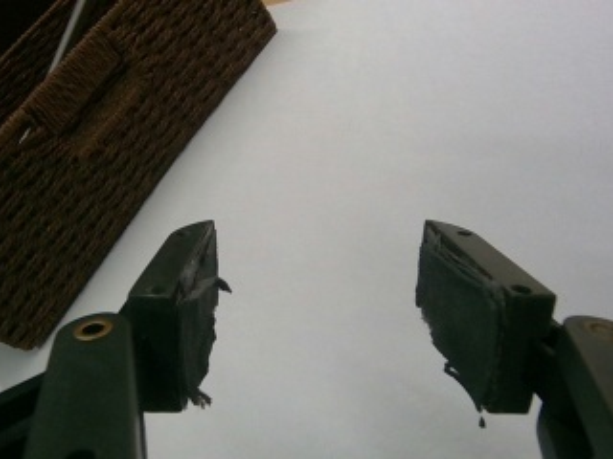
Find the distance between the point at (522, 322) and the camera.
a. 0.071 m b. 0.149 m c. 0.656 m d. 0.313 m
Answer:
a
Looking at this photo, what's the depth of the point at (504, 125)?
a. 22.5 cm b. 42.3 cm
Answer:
a
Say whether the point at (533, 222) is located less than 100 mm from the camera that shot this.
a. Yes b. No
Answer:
b
